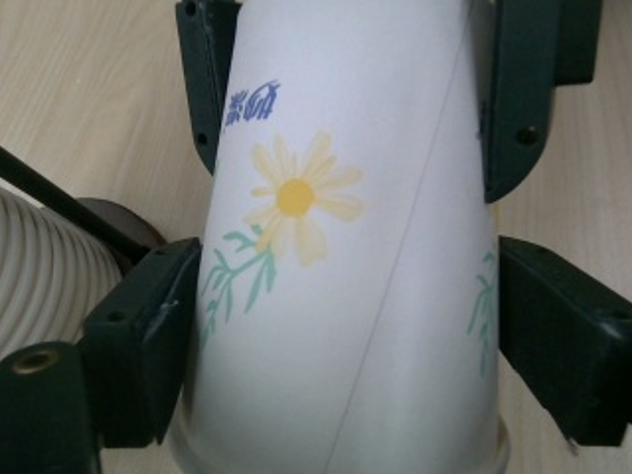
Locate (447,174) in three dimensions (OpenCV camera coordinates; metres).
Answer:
(0.018, -0.009, 0.061)

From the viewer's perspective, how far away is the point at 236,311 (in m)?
0.061

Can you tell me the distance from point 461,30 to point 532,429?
12.1 centimetres

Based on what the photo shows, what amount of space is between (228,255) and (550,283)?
5.1cm

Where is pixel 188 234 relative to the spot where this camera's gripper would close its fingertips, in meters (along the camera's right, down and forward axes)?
(-0.061, -0.009, 0.069)

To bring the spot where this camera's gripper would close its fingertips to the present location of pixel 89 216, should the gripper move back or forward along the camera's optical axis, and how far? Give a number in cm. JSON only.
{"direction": "forward", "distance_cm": 2.1}

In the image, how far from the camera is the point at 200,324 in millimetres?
68

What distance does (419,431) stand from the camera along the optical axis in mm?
57

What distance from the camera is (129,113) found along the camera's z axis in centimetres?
21.8

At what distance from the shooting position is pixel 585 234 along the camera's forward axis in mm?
153

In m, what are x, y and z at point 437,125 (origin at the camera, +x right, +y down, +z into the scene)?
(0.017, -0.016, 0.061)

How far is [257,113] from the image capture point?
0.063 metres

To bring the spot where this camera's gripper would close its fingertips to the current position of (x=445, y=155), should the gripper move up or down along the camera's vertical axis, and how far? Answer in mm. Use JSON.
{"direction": "up", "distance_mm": 19}

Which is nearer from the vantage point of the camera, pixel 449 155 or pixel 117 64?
pixel 449 155

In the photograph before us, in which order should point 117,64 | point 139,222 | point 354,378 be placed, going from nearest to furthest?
point 354,378
point 139,222
point 117,64

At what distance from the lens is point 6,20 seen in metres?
0.275

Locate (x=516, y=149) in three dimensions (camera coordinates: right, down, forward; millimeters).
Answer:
(29, -13, 62)

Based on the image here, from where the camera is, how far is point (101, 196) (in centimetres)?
20.0

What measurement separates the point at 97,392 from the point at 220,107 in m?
0.061

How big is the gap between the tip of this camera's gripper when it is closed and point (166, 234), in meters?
0.101

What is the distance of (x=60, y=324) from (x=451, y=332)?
0.400 ft

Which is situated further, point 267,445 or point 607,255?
point 607,255

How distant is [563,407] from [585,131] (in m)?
0.141

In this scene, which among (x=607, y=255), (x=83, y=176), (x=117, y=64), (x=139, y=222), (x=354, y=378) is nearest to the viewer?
(x=354, y=378)

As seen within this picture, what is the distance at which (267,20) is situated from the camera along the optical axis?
65 millimetres

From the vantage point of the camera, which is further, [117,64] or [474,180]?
[117,64]
